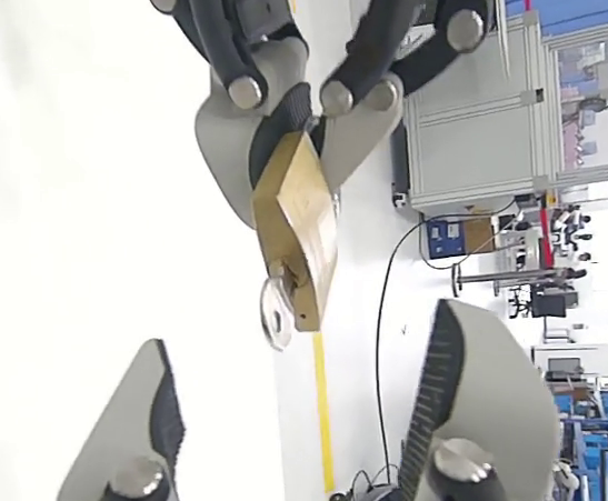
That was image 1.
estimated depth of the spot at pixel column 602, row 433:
5.35 m
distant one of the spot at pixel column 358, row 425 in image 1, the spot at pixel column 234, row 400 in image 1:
the spot at pixel column 358, row 425 in image 1
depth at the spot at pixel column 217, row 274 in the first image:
0.41 m
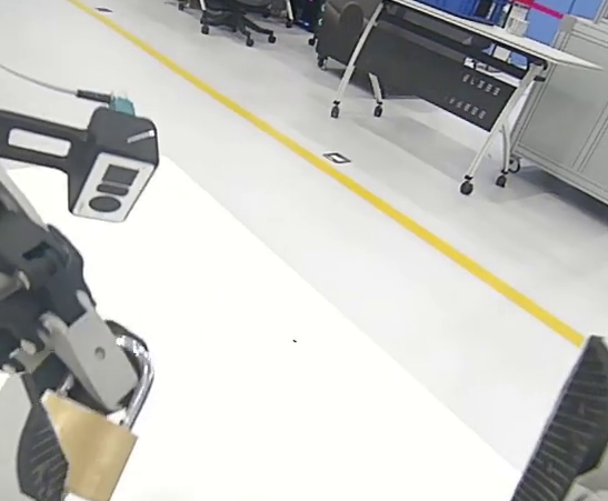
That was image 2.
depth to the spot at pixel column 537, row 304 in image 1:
7.19 m
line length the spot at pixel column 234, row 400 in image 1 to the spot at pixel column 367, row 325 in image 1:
2.46 m
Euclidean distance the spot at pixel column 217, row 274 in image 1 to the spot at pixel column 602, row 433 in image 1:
6.15 m
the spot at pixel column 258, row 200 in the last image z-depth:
2.46 m
